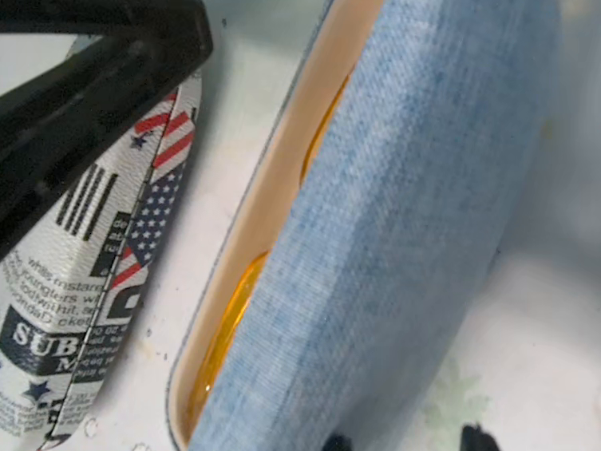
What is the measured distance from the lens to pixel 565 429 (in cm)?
13.8

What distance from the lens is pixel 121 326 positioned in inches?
8.83

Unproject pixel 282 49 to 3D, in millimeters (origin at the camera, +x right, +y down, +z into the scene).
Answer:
(-5, -60, 195)

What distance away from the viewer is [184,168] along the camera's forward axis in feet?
0.732

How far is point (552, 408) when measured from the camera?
5.53 inches

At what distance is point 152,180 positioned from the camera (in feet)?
0.668

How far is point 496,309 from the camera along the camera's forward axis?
149 millimetres

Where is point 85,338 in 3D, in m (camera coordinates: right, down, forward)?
(-0.073, 0.035, 0.217)

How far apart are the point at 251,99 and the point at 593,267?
13.0 centimetres

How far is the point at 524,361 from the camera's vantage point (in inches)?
5.70

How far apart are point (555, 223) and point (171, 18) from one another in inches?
4.25

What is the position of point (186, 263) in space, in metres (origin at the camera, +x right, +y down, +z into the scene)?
(-0.041, 0.012, 0.223)

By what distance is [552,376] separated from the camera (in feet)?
0.460

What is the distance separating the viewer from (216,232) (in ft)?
0.699
